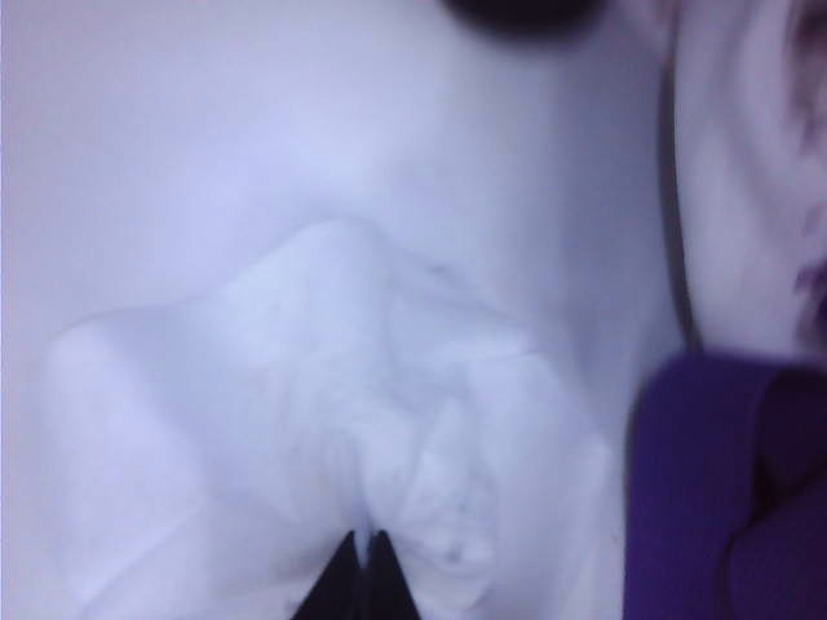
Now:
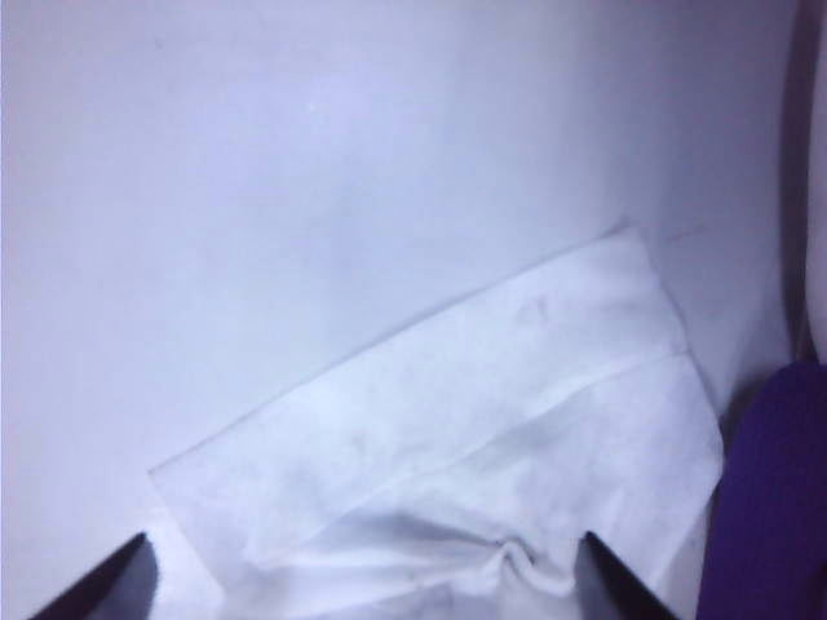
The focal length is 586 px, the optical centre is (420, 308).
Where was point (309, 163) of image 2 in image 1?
[254, 190]
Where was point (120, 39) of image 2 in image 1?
[85, 82]
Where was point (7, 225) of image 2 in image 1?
out of view
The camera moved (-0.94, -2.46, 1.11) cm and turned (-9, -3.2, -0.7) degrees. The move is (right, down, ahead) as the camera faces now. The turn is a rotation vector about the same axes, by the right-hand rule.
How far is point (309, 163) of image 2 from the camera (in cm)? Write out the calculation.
Match in image 1: (254, 190)
Lens distortion: small
Without the rotation = (254, 190) rotated by (9, 3.2, 0.7) degrees = (284, 91)
Parallax in y = 91 - 163 = -72 px
Pixels from centre = 91 - 308 = -217 px
Depth = (focal length * move down - pixels from centre * move ahead) / parallax = (586 * (-2.46) - (-217) * 1.11) / (-72) = (-1441.56 - (-240.87)) / (-72) = -1200.69 / (-72) = 16.7 cm
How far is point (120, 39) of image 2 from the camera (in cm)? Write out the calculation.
Match in image 1: (85, 82)
Lens distortion: small
Without the rotation = (85, 82) rotated by (9, 3.2, 0.7) degrees = (107, -27)
Parallax in y = -27 - 39 = -66 px
Pixels from centre = -27 - 308 = -335 px
Depth = (focal length * move down - pixels from centre * move ahead) / parallax = (586 * (-2.46) - (-335) * 1.11) / (-66) = (-1441.56 - (-371.85)) / (-66) = -1069.71 / (-66) = 16.2 cm
